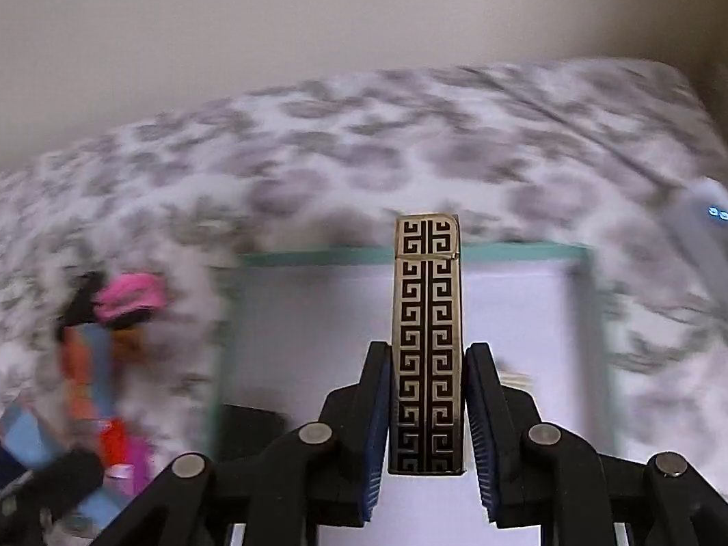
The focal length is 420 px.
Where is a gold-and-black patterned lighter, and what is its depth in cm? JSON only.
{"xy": [425, 424], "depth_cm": 10.3}
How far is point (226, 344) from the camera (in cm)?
26.4
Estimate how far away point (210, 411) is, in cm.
24.0
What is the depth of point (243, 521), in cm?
6.2
